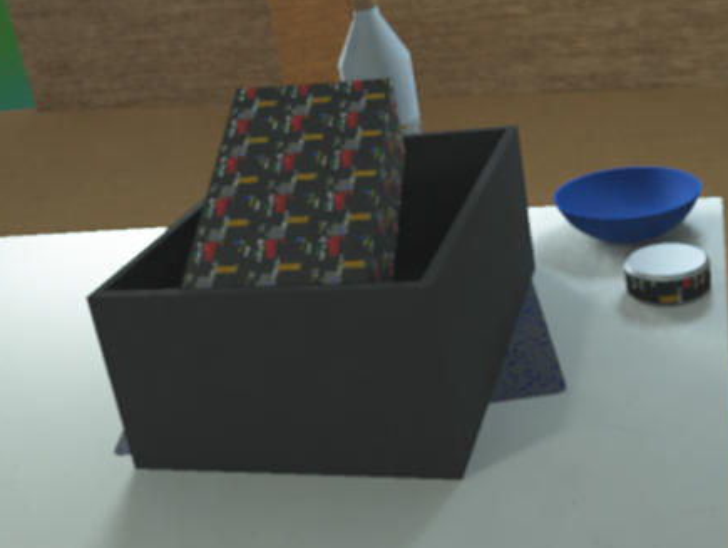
distance the can at pixel (668, 275) to the bowl at pixel (628, 200): 26.8 cm
front-most of the box at pixel (303, 188), the bowl at pixel (628, 200): the box
the box at pixel (303, 188) distance from the surface at (258, 128): 10.2 cm
depth at the surface at (258, 128): 97.1 cm
the can at pixel (668, 275) to the surface at (163, 307) depth separation: 17.3 cm
the surface at (623, 223) distance to camera: 114.0 cm
farther from camera (the surface at (631, 299) vs the surface at (322, 359)): the surface at (631, 299)
